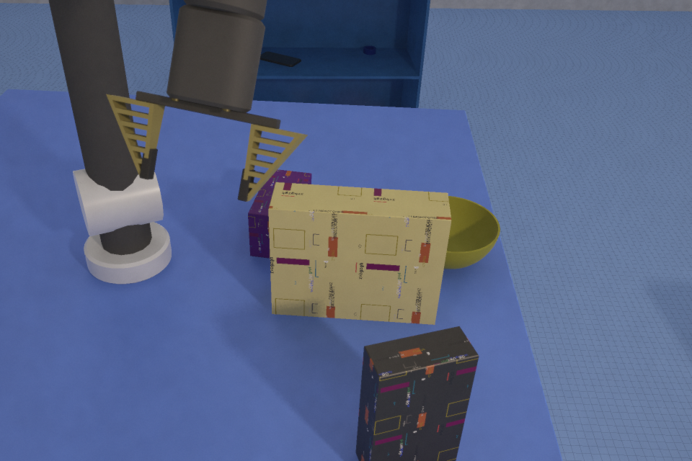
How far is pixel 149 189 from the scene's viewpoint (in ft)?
2.871

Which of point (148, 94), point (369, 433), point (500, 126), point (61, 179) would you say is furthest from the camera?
point (500, 126)

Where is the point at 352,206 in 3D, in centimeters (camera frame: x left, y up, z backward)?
(-0.8, 2.9, -79.7)

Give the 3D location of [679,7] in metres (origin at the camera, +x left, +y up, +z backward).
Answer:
(-2.109, 1.411, -4.230)

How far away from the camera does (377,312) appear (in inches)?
34.30

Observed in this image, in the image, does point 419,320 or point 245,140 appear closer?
point 419,320

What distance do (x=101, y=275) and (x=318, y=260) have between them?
0.314m

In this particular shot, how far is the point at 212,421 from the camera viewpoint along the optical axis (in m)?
0.740

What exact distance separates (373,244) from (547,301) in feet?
4.073

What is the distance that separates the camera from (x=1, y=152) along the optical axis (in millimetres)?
1199

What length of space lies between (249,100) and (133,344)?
1.658ft

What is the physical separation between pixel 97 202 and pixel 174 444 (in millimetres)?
325

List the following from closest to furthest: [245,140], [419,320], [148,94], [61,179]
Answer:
[148,94]
[419,320]
[61,179]
[245,140]

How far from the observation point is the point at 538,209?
2.297 metres

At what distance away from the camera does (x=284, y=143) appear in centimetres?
41.7

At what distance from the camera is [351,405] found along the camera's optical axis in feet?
2.511

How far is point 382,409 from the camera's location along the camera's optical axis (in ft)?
2.022

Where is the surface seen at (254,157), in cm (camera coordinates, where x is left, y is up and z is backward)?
(5.9, 4.7, -43.0)

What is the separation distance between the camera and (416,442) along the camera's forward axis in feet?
2.181

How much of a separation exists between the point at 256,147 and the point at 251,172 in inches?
0.68

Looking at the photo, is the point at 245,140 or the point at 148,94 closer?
the point at 148,94

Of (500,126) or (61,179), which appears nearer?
(61,179)

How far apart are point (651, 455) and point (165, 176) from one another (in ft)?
3.966
